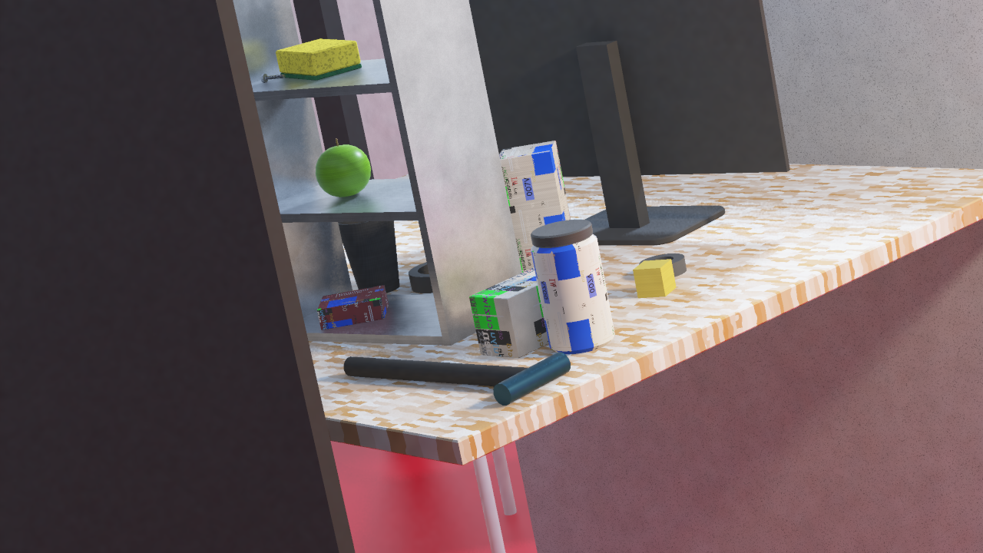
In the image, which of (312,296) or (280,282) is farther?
(312,296)

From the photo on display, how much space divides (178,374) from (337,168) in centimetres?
54.9

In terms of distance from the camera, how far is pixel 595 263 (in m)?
2.718

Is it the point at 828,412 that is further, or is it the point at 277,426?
the point at 828,412

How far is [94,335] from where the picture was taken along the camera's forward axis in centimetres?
263.4

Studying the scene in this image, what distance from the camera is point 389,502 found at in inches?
206.71

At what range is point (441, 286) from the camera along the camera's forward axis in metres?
2.865

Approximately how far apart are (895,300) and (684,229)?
0.431 metres

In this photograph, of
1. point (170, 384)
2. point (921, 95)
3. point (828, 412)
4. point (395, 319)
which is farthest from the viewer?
point (828, 412)

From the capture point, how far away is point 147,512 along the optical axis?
267.1cm

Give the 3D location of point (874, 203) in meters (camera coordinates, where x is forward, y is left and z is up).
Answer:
(3.172, -0.537, 0.103)

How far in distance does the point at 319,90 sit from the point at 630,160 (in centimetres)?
55.3

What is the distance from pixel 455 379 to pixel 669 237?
592 mm

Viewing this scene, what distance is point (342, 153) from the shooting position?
9.815ft

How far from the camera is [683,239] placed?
3.183 metres

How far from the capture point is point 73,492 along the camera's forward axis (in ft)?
9.175

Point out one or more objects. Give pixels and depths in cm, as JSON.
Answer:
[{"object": "box", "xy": [510, 317], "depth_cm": 275.2}, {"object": "block", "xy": [654, 278], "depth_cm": 290.7}]

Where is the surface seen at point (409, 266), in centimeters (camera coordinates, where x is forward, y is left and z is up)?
(334.2, 12.1, 1.4)
